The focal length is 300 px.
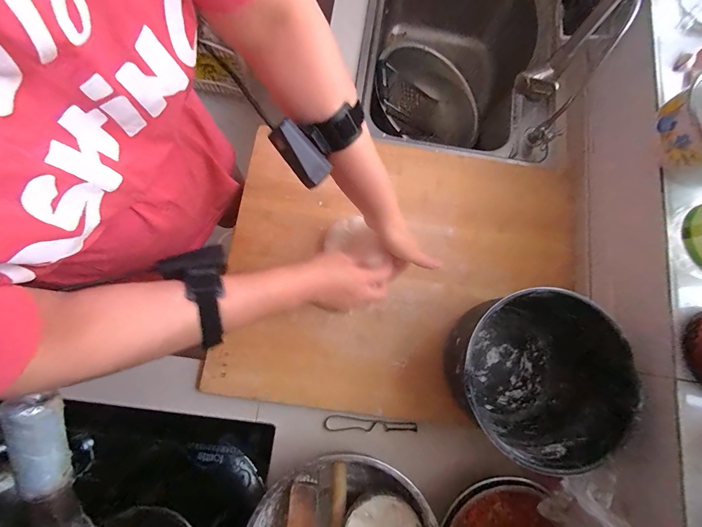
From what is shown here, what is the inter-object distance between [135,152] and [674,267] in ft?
2.223

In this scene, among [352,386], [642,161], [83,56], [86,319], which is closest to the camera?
[83,56]

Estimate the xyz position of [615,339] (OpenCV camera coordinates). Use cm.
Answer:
(37.9, 11.0, 43.5)

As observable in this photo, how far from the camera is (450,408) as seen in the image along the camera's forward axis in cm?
50.8

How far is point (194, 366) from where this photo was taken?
1.742 ft

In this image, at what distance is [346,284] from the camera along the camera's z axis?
0.398 meters

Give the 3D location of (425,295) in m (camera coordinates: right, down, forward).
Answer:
(0.136, 0.058, 0.552)

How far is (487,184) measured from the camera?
604 mm

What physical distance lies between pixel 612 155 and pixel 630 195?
0.090m

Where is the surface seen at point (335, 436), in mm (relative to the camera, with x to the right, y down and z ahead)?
(-27, 294, 514)

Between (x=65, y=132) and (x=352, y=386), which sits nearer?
(x=65, y=132)

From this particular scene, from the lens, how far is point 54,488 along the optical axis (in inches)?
11.94

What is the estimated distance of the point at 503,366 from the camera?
0.535 m

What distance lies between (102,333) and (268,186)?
14.88 inches

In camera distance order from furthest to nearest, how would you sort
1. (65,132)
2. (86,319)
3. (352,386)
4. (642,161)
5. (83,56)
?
(642,161), (352,386), (86,319), (65,132), (83,56)

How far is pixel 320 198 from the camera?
1.893 feet

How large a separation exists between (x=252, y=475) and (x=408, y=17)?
3.981 feet

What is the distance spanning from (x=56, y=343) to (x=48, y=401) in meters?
0.116

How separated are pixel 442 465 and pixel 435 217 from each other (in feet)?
1.408

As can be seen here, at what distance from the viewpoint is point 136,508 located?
46.2 centimetres

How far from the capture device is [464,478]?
0.482m

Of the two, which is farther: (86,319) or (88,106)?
(86,319)

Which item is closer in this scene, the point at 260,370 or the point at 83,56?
the point at 83,56
